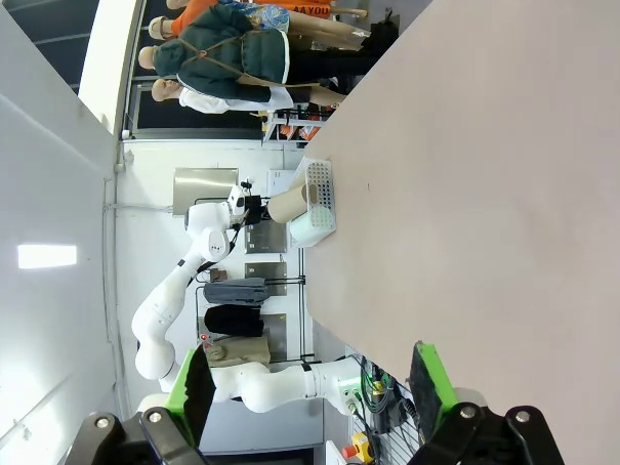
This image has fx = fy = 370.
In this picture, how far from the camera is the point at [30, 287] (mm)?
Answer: roughly 2024 mm
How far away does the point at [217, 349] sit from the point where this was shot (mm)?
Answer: roughly 3911 mm
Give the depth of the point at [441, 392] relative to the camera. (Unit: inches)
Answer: roughly 3.9 in
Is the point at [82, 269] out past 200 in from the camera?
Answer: no
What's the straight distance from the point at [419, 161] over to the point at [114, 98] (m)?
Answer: roughly 4.180 m
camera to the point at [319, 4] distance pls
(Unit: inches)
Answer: roughly 99.8 in
